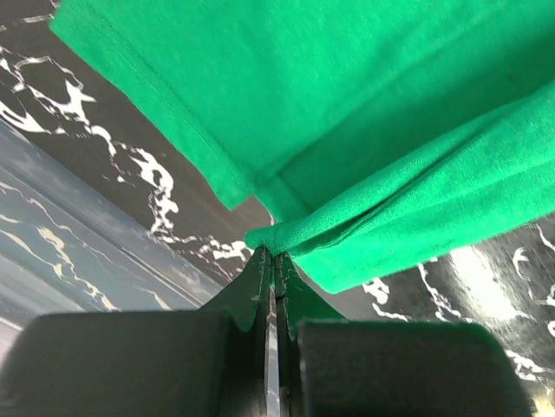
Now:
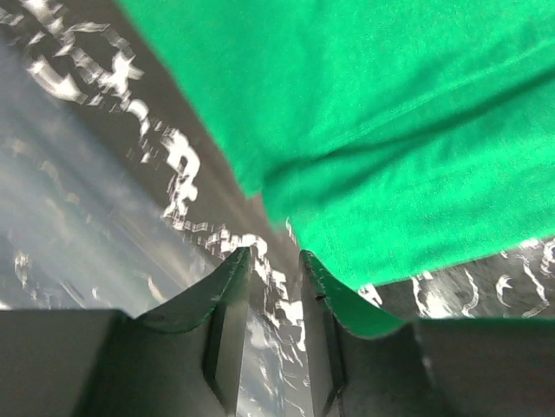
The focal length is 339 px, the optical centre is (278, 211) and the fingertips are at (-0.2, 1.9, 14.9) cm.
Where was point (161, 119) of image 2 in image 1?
[123, 141]
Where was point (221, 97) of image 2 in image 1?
[182, 115]
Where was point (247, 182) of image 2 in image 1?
[226, 194]
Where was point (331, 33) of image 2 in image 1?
[276, 25]
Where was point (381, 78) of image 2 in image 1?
[340, 64]
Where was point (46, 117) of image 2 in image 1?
[18, 154]
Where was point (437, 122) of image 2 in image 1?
[413, 100]
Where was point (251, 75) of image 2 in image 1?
[206, 85]
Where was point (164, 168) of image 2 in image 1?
[140, 183]
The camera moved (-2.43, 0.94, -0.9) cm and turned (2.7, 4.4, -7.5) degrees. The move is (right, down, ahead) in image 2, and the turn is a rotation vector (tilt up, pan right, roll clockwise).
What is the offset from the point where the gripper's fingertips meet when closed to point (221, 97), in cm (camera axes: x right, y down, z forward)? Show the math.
Match in image 1: (182, 115)
Lens distortion: small
With the camera's turn undone = (182, 115) rotated by (-2.7, -4.4, 7.5) degrees = (167, 116)
Parallax in x = 167 - 221 = -54 px
Pixels from centre = 167 - 278 = -111 px
Depth = (focal length × move right - pixels from centre × move ahead) / parallax = (339 × (-2.43) - (-111) × (-0.9)) / (-54) = (-823.77 - 99.9) / (-54) = -923.67 / (-54) = 17.1 cm
Right of the camera = (x - centre x) × depth / focal length = (221 - 278) × 17.1 / 339 = -2.9 cm
Down from the camera = (y - centre y) × depth / focal length = (97 - 211) × 17.1 / 339 = -5.8 cm
Offset = (right, down, depth) - fingertips = (-2.9, -5.8, 17.1) - (-0.2, 1.9, 14.9) = (-2.7, -7.7, 2.2) cm
Is that point where the fingertips would close? no
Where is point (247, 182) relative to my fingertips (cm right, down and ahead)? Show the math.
Match in image 1: (226, 194)
Lens distortion: small
With the camera's turn undone = (226, 194) rotated by (-2.7, -4.4, 7.5) degrees = (201, 201)
Parallax in x = 201 - 247 = -46 px
Pixels from centre = 201 - 278 = -77 px
Depth = (focal length × move right - pixels from centre × move ahead) / parallax = (339 × (-2.43) - (-77) × (-0.9)) / (-46) = (-823.77 - 69.3) / (-46) = -893.07 / (-46) = 19.4 cm
Right of the camera = (x - centre x) × depth / focal length = (247 - 278) × 19.4 / 339 = -1.8 cm
Down from the camera = (y - centre y) × depth / focal length = (182 - 211) × 19.4 / 339 = -1.7 cm
Offset = (right, down, depth) - fingertips = (-1.8, -1.7, 19.4) - (-0.2, 1.9, 14.9) = (-1.6, -3.6, 4.5) cm
Is that point where the fingertips would close? no
